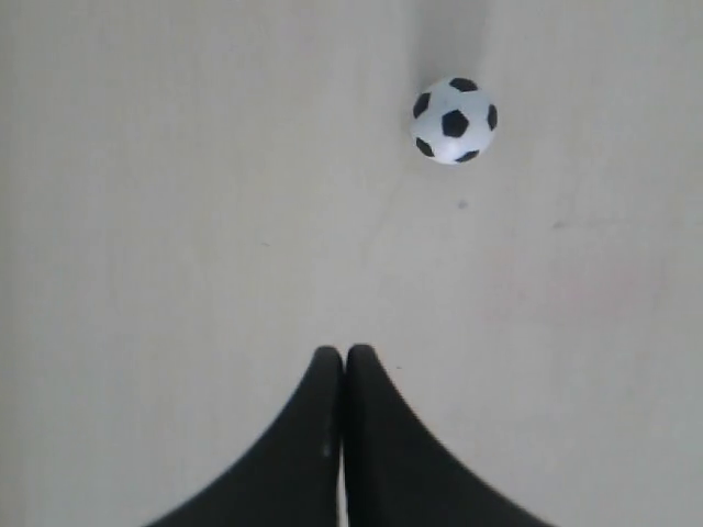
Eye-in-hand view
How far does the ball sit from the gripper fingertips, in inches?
5
